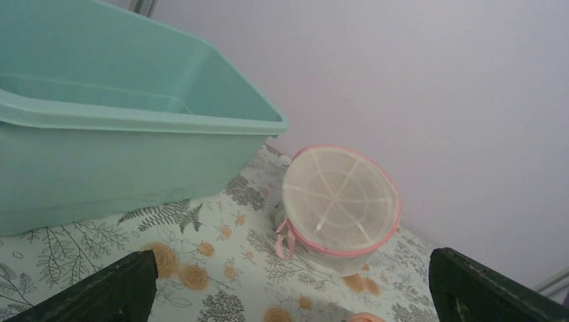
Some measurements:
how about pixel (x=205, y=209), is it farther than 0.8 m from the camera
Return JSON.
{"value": false}
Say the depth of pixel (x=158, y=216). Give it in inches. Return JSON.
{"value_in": 13}
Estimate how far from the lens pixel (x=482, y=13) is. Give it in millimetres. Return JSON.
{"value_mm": 488}
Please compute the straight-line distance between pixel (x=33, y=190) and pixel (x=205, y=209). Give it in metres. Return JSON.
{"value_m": 0.20}
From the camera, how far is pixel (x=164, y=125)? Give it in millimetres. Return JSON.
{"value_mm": 215}
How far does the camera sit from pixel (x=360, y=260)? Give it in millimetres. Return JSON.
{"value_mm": 411}
